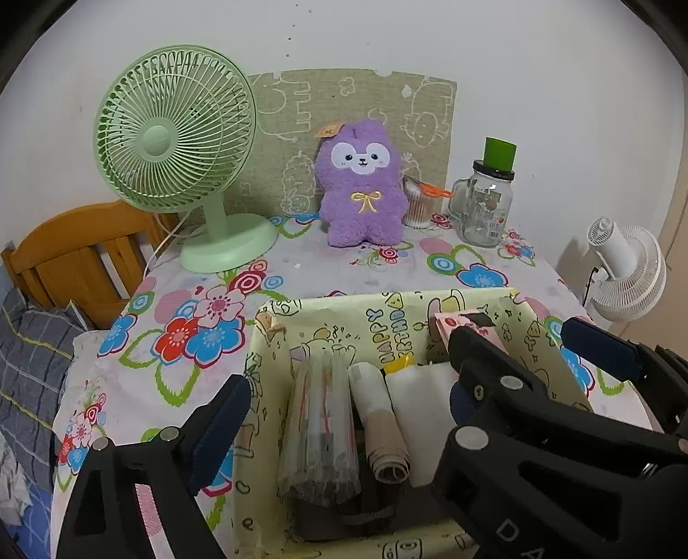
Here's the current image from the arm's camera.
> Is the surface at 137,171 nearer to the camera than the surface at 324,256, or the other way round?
The surface at 137,171
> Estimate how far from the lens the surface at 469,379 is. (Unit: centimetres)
7.8 cm
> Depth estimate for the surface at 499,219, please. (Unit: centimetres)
39.0 cm
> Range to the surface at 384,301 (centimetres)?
17.7 cm
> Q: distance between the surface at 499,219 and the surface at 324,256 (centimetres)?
29.0 cm
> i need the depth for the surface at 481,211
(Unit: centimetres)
39.5 cm
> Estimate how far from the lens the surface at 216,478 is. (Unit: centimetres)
15.4 cm
